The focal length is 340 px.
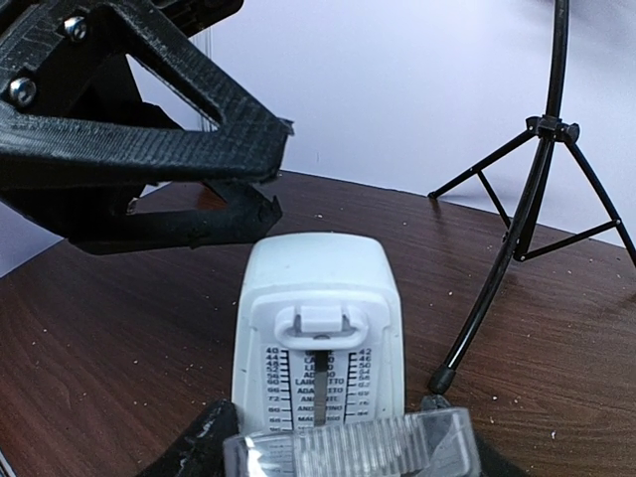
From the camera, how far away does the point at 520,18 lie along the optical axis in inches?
16.90

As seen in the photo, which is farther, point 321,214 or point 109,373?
point 321,214

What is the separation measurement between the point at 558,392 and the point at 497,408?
0.248 feet

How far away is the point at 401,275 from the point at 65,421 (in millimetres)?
400

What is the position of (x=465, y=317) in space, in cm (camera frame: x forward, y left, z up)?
(34.5, -15.8, -9.0)

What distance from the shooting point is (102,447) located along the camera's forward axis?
0.625ft

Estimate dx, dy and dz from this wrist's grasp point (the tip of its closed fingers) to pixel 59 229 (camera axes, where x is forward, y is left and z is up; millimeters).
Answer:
(6, 98, 57)

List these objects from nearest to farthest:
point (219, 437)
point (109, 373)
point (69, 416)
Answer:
point (219, 437) < point (69, 416) < point (109, 373)

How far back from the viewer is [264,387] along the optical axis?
80 mm

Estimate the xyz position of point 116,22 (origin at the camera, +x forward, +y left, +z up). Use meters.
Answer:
(0.065, 0.054, 0.056)

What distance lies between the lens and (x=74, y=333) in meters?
0.291

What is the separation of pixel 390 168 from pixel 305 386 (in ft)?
2.039

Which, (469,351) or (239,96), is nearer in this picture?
(239,96)

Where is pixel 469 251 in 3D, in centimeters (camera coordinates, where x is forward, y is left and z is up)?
(46.6, -21.6, -2.3)

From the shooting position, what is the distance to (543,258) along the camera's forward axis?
450 mm

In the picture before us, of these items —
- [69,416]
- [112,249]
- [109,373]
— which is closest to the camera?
[112,249]

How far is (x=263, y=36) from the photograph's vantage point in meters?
0.645

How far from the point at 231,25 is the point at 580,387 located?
0.897 metres

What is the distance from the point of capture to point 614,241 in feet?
1.628

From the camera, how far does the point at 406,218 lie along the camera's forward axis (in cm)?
55.3

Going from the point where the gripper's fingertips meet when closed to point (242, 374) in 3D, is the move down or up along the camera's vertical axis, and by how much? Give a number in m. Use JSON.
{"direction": "up", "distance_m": 0.018}

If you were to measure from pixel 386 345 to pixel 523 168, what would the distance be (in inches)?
23.69

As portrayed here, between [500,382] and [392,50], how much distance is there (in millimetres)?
564

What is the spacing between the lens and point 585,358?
275 mm

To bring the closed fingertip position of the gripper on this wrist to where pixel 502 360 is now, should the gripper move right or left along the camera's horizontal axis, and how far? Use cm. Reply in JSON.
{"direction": "right", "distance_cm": 17.7}

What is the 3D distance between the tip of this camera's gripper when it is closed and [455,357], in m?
0.206

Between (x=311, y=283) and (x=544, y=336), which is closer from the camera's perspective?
(x=311, y=283)
